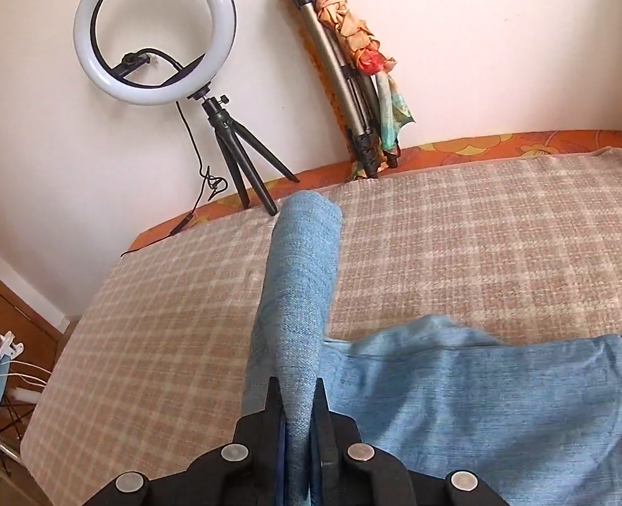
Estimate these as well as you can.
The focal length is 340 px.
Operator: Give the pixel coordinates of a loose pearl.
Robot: not in frame
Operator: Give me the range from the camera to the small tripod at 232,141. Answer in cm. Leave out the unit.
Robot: 48.8
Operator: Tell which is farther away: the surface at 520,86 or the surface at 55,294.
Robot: surface at 55,294
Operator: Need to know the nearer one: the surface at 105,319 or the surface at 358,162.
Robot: surface at 358,162
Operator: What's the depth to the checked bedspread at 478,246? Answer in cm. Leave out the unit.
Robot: 31.7
